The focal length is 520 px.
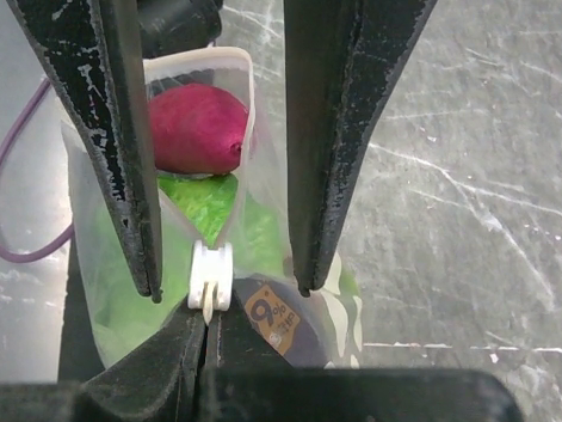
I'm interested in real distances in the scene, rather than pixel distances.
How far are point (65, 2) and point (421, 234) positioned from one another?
44.3 cm

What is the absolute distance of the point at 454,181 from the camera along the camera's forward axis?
0.50 metres

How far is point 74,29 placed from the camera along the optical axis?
77 mm

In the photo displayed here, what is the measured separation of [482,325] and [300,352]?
1.160 ft

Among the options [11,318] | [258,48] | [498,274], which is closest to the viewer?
[11,318]

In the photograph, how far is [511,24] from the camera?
553 mm

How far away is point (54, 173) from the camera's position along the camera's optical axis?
18.22 inches

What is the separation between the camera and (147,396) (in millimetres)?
69

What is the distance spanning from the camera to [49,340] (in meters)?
0.42

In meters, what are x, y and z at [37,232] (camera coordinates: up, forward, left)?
(-0.019, 0.447, 0.219)

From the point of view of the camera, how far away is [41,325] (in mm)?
427

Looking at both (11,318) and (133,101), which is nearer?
(133,101)

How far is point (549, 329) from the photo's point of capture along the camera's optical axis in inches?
18.58

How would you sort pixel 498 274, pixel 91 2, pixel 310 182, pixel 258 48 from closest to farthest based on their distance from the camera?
1. pixel 91 2
2. pixel 310 182
3. pixel 498 274
4. pixel 258 48

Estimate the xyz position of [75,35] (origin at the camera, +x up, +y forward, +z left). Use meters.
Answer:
(0.027, 0.077, 0.031)

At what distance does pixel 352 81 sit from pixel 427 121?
450 millimetres

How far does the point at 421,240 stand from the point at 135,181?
0.42m

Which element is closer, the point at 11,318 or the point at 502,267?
the point at 11,318

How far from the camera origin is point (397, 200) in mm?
491

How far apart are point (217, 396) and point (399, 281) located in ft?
1.49

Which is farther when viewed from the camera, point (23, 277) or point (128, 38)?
point (23, 277)

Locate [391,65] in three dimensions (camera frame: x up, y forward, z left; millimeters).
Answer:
(24, 89, -18)

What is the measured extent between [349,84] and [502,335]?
0.44 metres
